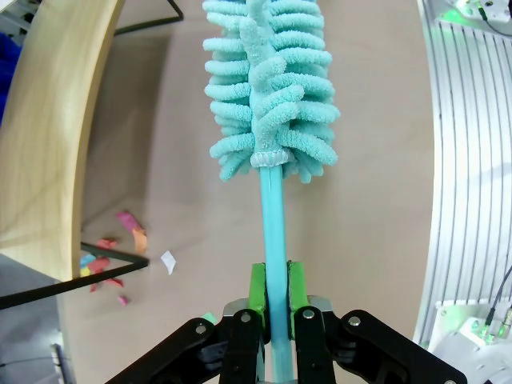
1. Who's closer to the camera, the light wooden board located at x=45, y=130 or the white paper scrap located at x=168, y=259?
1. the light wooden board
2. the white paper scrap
1. the light wooden board
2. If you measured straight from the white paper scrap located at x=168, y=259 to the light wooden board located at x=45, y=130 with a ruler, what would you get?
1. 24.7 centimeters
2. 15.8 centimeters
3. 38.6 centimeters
1. 24.7 centimeters
